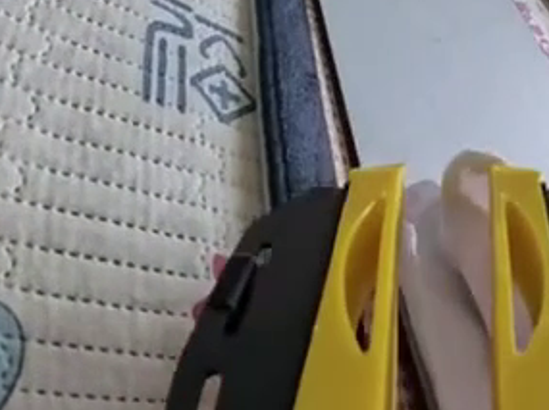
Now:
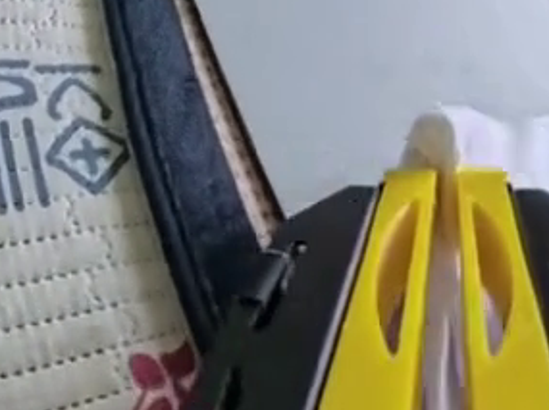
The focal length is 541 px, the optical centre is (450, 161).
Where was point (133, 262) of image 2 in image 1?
[239, 186]
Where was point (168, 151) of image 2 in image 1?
[287, 115]
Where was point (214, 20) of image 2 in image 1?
[339, 43]
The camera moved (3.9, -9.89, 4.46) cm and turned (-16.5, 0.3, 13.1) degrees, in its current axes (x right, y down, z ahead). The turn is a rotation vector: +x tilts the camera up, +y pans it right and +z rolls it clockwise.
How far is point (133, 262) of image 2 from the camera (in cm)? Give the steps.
In image 1: (239, 186)
Lens distortion: too large to triangulate
Depth: about 25.9 cm
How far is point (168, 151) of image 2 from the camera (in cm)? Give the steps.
In image 1: (287, 115)
Lens distortion: too large to triangulate
Depth: about 29.5 cm
